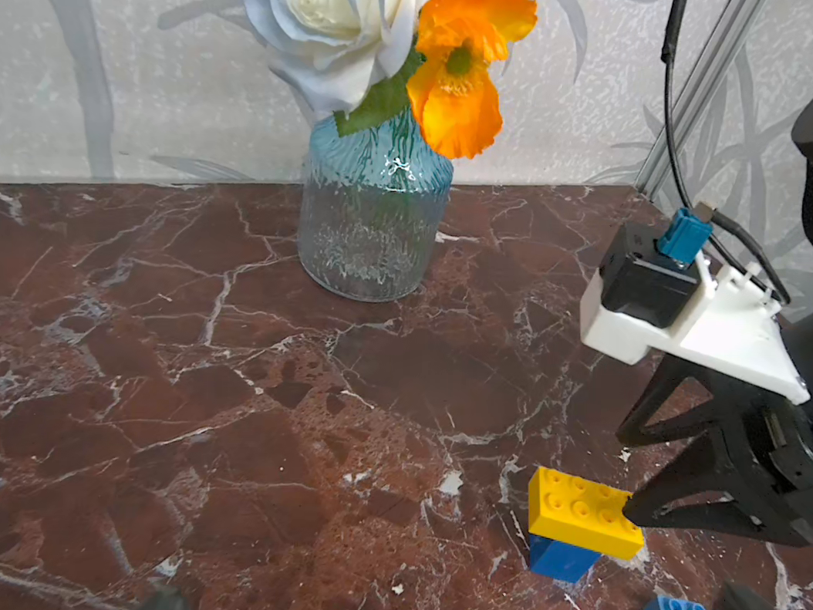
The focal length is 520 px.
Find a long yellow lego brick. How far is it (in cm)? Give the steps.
Location: (573, 507)
Edges: (530, 498), (640, 529)
Size in the image = sqrt((640 - 530)^2 + (529 - 498)^2) = 114 px
Actual size ≈ 6.7 cm
Distance = focal length * actual size / size in the image = 520 * 6.7 / 114 = 30.6 cm
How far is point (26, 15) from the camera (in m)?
0.42
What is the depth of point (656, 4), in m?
0.71
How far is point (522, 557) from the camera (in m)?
0.34
